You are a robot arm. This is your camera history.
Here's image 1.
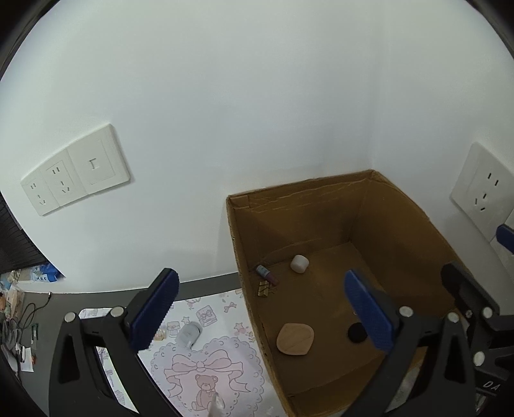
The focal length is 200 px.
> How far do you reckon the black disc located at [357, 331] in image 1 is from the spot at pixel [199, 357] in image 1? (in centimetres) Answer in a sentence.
That's roughly 30.1 cm.
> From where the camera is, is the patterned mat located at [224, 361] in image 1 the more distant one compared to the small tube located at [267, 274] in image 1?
no
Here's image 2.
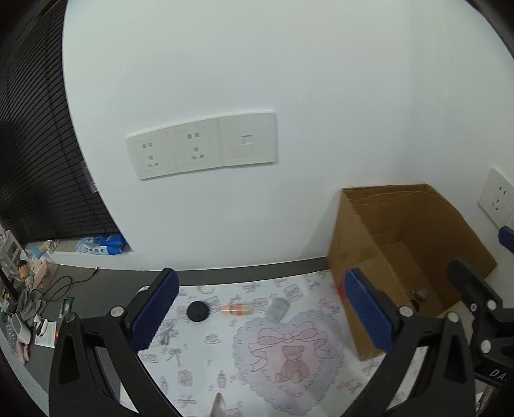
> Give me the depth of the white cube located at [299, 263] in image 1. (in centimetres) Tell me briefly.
About 38.7 cm from the camera.
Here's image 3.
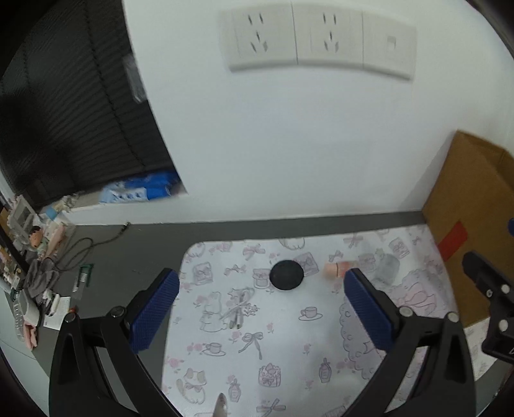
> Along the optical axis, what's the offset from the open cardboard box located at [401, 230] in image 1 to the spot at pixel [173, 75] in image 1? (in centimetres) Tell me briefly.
Approximately -11.4 cm.
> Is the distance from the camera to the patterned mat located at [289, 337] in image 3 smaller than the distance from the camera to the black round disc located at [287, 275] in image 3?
yes
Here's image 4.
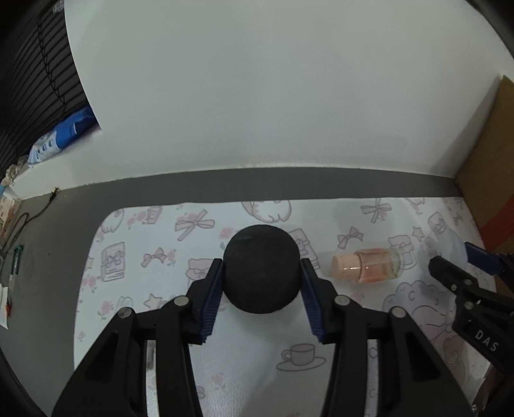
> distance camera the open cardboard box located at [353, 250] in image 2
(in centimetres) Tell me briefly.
Around 32.2 cm.
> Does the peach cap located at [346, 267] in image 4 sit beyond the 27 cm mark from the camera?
no
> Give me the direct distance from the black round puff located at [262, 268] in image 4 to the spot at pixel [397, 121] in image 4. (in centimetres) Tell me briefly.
Looks like 20.1 cm.
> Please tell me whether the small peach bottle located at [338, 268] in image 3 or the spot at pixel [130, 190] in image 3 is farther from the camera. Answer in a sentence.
The spot at pixel [130, 190] in image 3, it's more distant.
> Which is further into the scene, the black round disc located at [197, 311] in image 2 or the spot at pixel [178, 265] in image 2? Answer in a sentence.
The spot at pixel [178, 265] in image 2 is further.
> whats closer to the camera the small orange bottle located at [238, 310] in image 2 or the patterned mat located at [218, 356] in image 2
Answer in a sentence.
The nearer one is the patterned mat.
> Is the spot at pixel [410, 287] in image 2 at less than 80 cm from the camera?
yes
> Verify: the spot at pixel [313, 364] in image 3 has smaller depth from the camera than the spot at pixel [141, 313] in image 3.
no
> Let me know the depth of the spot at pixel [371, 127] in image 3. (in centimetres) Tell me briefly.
About 23.7 cm from the camera.
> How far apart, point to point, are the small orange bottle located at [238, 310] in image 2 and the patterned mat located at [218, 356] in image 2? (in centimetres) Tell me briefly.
11.5 cm
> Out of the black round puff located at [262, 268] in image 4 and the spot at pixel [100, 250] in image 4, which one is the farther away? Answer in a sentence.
The spot at pixel [100, 250] in image 4 lies farther out.
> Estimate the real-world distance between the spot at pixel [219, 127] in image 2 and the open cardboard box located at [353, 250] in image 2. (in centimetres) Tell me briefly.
roughly 30.5 cm
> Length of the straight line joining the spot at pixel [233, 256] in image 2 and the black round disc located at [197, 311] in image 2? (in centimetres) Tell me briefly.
Estimated: 16.1 cm.
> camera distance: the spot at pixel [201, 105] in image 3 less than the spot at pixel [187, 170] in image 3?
yes
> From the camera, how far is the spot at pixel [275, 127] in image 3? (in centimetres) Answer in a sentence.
The camera is 25.2 cm from the spot at pixel [275, 127] in image 3.
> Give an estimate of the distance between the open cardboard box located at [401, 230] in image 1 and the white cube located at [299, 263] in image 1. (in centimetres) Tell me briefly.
approx 21.1 cm
